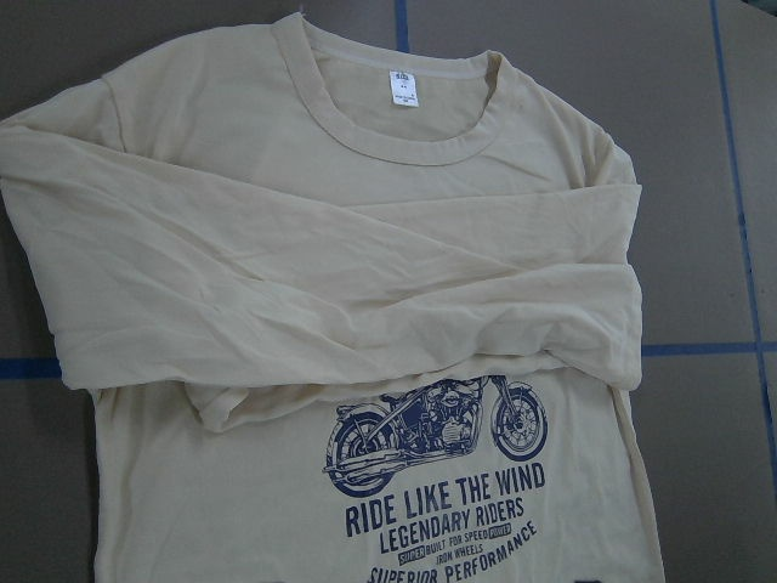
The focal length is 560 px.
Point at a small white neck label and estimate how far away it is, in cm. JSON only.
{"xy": [403, 81], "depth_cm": 40.6}
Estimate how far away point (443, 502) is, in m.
0.368
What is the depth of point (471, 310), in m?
0.380
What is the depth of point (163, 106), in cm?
32.5
